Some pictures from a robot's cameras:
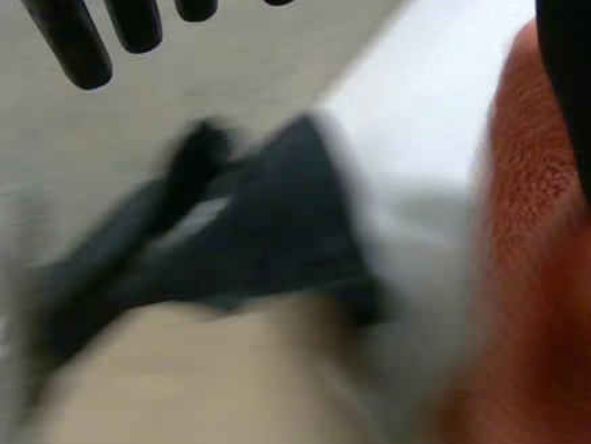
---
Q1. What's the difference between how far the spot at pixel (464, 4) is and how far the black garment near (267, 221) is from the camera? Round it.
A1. Looks like 13 centimetres.

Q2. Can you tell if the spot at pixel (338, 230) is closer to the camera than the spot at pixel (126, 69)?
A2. yes

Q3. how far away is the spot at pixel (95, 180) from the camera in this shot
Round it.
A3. It's roughly 50 centimetres from the lens.

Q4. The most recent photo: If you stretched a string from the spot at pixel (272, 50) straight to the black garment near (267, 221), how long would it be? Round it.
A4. About 31 centimetres apart.

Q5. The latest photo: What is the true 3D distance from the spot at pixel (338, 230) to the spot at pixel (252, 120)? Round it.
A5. Roughly 29 centimetres in a straight line.

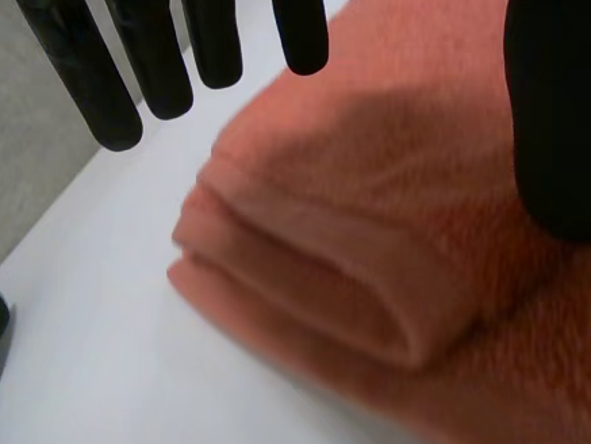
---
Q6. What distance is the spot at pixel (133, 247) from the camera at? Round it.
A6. Estimated at 32 centimetres.

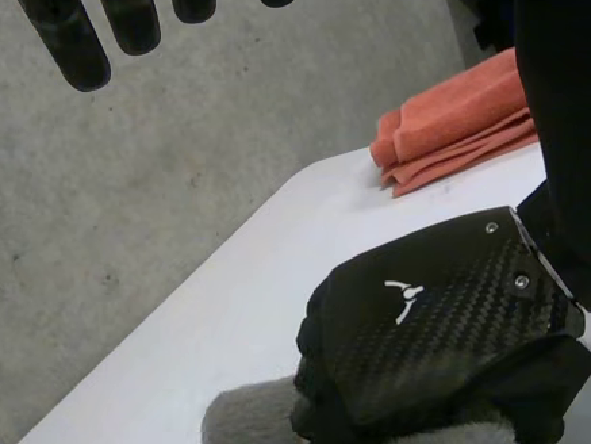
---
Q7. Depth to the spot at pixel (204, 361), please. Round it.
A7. It's about 53 centimetres away.

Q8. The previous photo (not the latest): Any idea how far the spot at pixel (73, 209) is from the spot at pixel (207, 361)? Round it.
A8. My estimate is 33 centimetres.

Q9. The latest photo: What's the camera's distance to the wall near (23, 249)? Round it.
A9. Looks like 63 centimetres.

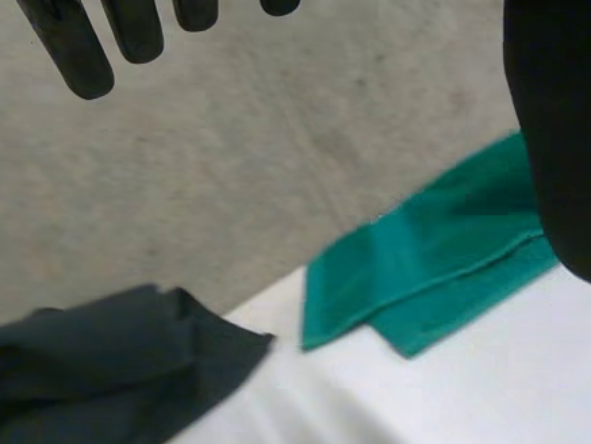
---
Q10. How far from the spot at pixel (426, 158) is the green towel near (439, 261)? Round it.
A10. About 30 centimetres apart.

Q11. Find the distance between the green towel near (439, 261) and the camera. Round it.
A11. Its depth is about 39 centimetres.

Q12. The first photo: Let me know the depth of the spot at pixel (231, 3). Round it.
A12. Approximately 49 centimetres.

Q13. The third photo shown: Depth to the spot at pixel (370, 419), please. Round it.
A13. The depth is 19 centimetres.

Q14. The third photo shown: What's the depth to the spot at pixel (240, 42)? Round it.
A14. Somewhere near 94 centimetres.

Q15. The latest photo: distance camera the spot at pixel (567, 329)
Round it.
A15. The camera is 27 centimetres from the spot at pixel (567, 329).

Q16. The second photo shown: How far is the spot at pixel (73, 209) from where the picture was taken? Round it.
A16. Roughly 48 centimetres.

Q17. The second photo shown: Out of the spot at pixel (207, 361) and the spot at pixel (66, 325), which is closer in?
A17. The nearer one is the spot at pixel (207, 361).

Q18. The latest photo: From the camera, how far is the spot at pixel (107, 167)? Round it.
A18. It's 55 centimetres away.

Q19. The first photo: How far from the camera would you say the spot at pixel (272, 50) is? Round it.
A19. Close to 51 centimetres.

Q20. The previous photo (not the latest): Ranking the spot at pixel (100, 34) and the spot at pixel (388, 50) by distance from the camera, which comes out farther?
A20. I think the spot at pixel (388, 50).

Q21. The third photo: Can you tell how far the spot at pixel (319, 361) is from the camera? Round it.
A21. It's about 22 centimetres away.

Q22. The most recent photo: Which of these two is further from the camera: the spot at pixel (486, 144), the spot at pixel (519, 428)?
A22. The more distant is the spot at pixel (486, 144).

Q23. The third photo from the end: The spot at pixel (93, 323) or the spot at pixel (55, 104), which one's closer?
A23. The spot at pixel (93, 323).

